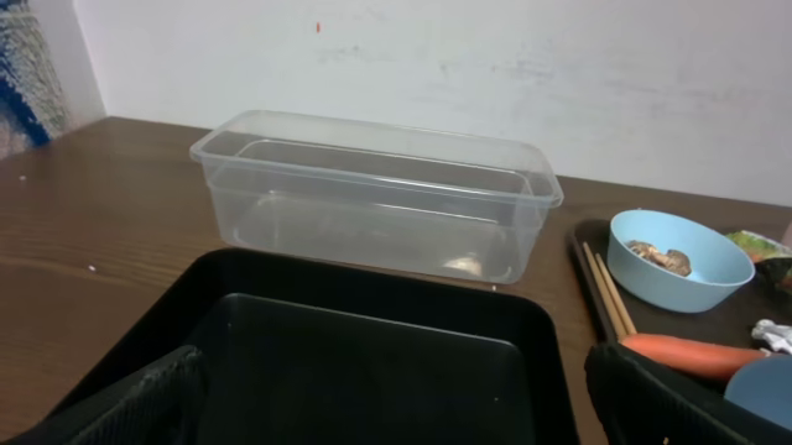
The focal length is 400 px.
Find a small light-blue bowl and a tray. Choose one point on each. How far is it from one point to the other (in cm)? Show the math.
Small light-blue bowl: pixel (688, 294), depth: about 33.6 cm
Tray: pixel (361, 356), depth: about 29.1 cm
Difference across the image: about 27.4 cm
Depth difference = 33.6 - 29.1 = 4.5 cm
Straight-line distance = sqrt(difference across the image^2 + depth difference^2) = sqrt(27.4^2 + 4.5^2) = 27.8 cm
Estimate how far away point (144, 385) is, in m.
0.073
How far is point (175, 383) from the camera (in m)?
0.082
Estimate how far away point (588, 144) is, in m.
0.575
